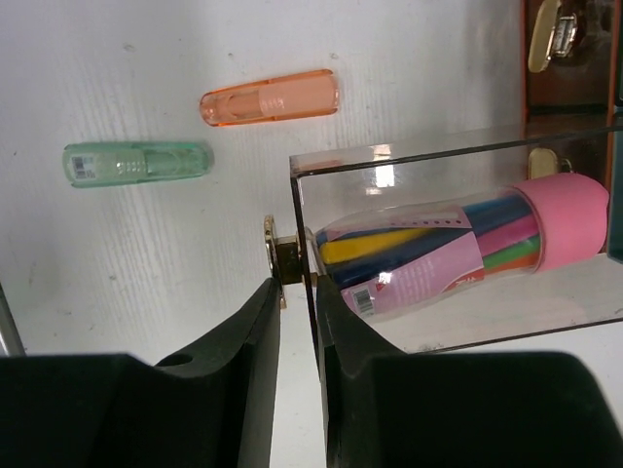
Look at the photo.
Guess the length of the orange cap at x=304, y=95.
0.085 m.
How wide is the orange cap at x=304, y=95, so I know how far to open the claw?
0.024 m.
